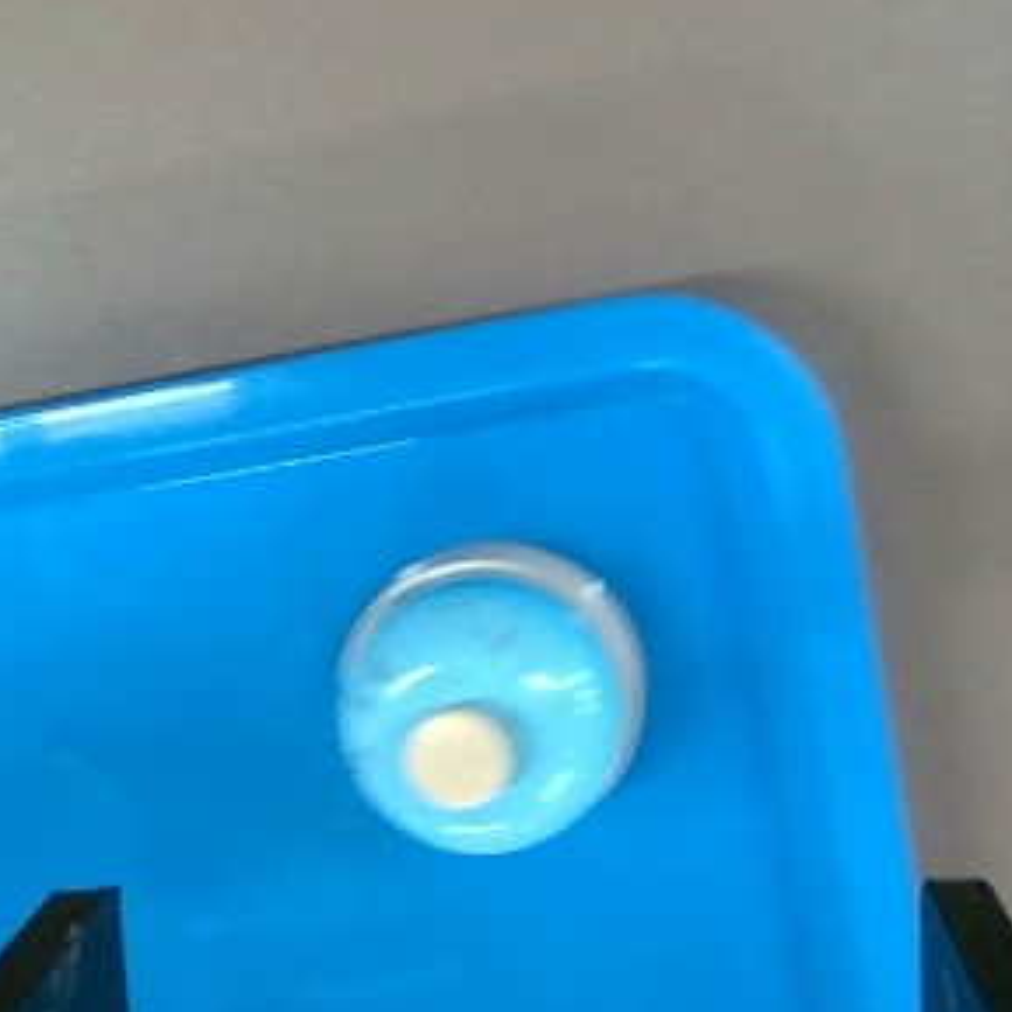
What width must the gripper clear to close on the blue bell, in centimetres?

My estimate is 6.4 cm.

